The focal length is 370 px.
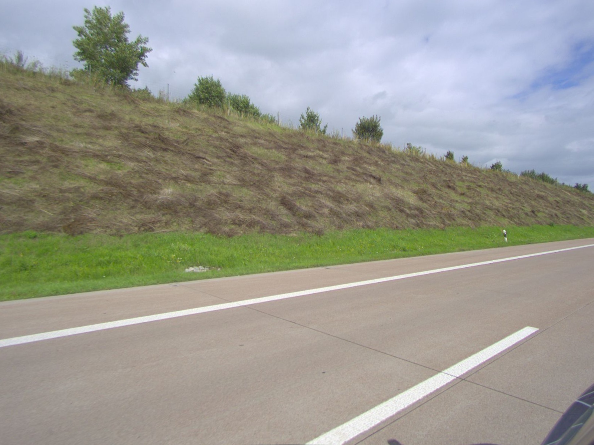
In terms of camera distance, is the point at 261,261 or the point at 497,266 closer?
the point at 497,266

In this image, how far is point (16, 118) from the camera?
1597 centimetres

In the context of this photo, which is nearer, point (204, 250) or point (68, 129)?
point (204, 250)

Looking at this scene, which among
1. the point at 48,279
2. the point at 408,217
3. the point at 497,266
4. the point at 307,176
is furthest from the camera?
the point at 408,217

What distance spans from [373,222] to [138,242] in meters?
14.4

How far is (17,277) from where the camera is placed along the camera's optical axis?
8969 mm

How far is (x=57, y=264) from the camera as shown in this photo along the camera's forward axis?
10070 millimetres

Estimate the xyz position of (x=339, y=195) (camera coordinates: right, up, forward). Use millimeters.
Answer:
(2772, 1650, 23903)

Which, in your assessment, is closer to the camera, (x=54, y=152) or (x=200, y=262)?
(x=200, y=262)

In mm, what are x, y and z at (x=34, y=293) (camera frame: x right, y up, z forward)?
(-5062, -1322, 7038)

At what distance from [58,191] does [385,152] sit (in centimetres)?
3322

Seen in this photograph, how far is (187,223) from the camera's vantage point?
1485cm

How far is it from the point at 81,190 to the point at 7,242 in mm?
3847

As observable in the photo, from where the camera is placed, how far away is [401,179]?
34.0 meters

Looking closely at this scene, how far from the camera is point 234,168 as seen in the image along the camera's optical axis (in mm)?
21146

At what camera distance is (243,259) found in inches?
523

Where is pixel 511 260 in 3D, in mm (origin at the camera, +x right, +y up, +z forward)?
(7925, -1365, 13776)

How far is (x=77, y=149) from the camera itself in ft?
52.7

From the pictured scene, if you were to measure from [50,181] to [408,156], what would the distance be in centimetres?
3870

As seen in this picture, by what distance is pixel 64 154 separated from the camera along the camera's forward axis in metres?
15.3

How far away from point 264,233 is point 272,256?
89.6 inches

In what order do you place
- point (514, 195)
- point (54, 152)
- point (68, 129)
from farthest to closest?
point (514, 195) > point (68, 129) > point (54, 152)

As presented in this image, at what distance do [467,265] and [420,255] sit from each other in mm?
3066
